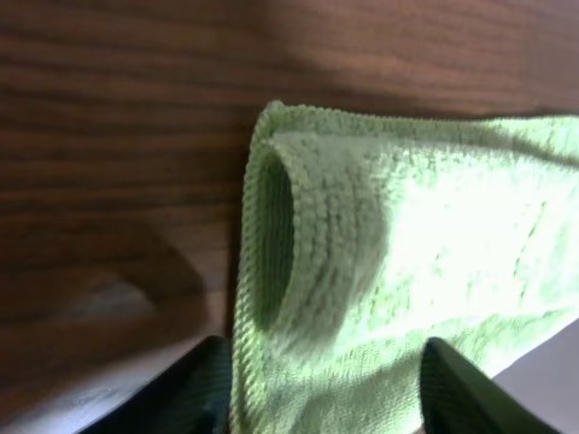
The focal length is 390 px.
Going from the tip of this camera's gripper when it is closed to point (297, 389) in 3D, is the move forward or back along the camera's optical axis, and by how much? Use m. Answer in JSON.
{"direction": "forward", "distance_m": 0.020}

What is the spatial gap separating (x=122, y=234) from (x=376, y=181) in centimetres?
6.3

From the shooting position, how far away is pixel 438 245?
134mm

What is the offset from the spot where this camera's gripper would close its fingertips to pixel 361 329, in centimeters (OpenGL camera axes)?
(1.5, -0.1, -2.3)

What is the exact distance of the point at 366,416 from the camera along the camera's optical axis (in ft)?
0.41

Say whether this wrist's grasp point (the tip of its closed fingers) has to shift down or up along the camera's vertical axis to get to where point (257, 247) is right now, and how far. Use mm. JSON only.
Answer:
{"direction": "up", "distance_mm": 26}

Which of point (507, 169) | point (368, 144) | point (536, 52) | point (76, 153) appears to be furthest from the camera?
point (536, 52)

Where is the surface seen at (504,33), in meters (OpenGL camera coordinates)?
(0.094, 0.080, -0.162)

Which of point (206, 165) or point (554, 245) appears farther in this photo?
point (554, 245)

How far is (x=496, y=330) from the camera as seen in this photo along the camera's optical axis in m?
0.17

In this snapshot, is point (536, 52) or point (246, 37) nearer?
point (246, 37)

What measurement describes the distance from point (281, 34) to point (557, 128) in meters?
0.17

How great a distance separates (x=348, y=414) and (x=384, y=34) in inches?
4.83

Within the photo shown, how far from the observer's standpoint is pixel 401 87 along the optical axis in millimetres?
133

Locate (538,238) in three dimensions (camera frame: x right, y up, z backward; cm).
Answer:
(12.3, -1.0, -18.3)

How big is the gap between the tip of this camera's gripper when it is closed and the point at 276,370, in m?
0.02

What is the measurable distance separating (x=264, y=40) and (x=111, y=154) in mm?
48

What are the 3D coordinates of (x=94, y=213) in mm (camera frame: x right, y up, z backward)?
(-42, 1, -88)

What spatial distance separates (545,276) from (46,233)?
8.59 inches

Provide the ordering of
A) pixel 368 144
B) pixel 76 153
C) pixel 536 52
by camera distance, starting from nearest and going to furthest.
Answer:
pixel 76 153
pixel 368 144
pixel 536 52

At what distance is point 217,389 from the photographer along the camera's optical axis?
0.288ft

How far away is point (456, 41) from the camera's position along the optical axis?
0.477 ft

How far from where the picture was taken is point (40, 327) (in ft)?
0.28

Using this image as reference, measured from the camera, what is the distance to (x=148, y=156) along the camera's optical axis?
9.2 cm

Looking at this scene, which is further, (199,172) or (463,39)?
(463,39)

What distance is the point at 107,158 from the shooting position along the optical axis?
0.09 m

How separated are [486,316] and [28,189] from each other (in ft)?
0.57
